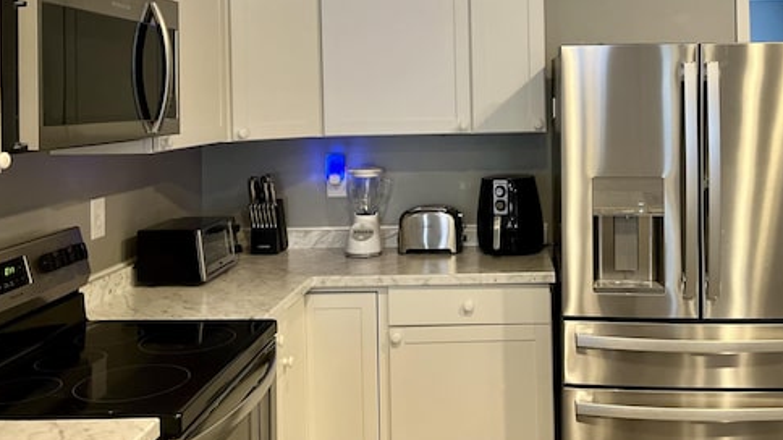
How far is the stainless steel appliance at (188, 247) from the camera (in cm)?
262.5
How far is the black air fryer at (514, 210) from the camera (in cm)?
298.2
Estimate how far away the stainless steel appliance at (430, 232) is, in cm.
305.1
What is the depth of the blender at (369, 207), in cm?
313.3
